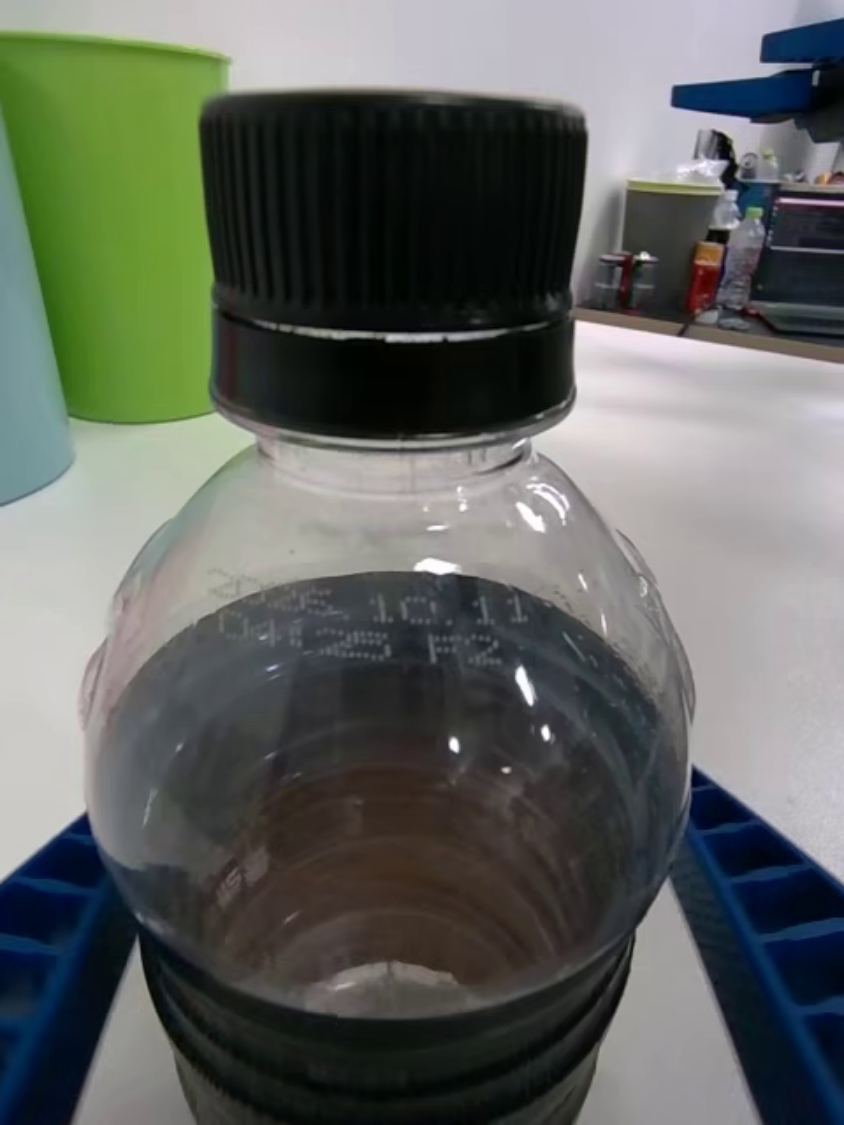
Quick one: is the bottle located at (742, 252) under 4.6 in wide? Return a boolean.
True

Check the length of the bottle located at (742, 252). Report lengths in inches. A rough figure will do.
9 in.

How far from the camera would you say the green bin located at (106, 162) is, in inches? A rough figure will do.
16 in.

